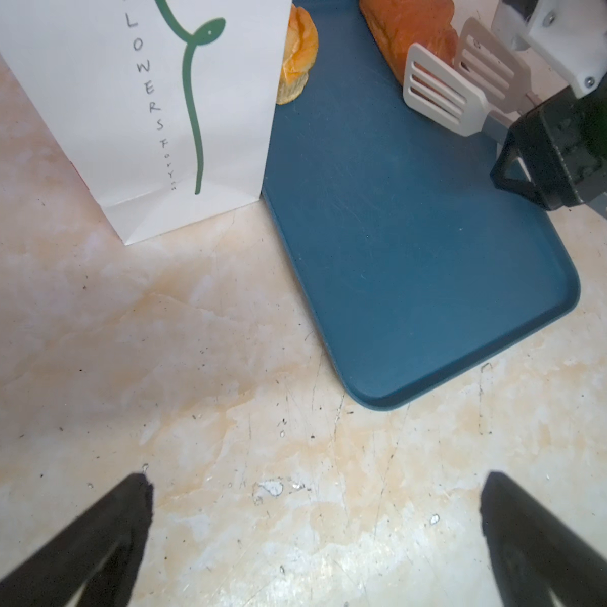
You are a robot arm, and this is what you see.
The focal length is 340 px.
Q1. Horizontal alignment with the round yellow bun at <299, 52> requires moving which way, left or right?
A1. left

Q2. Camera-to-round yellow bun at <299, 52> range? Measure in millimeters. Just the number.
A2. 282

Q3. In the hand cam, gripper up or down to aim squarely at the round yellow bun at <299, 52>?
A3. up

